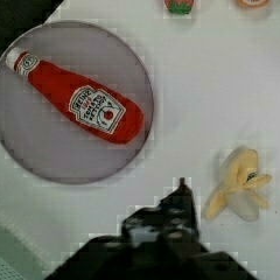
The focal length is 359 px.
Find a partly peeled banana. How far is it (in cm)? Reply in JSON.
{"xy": [240, 184], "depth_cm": 55.3}
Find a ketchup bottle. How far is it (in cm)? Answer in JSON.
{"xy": [76, 105], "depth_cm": 49.8}
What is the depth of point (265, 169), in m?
0.56
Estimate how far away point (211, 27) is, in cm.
58.1
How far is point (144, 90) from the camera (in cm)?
55.8
